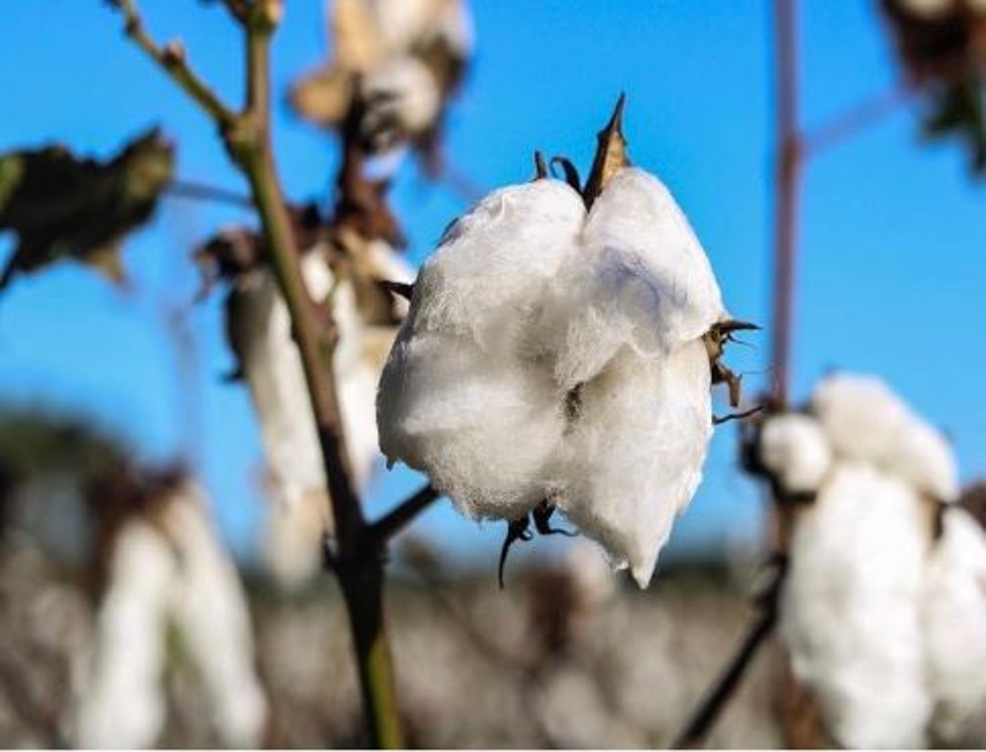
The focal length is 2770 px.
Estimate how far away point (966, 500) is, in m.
0.652
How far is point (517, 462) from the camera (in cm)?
41.8
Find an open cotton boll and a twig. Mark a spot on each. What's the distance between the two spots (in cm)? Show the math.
Open cotton boll: at (279, 379), depth ≈ 62.4 cm
Twig: at (208, 194), depth ≈ 59.9 cm
Difference in the image plane ≈ 4.2 cm
Depth difference = 62.4 - 59.9 = 2.5 cm
Straight-line distance = √(difference in the image plane² + depth difference²) = √(4.2² + 2.5²) = 4.9 cm
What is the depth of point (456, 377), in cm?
41.9
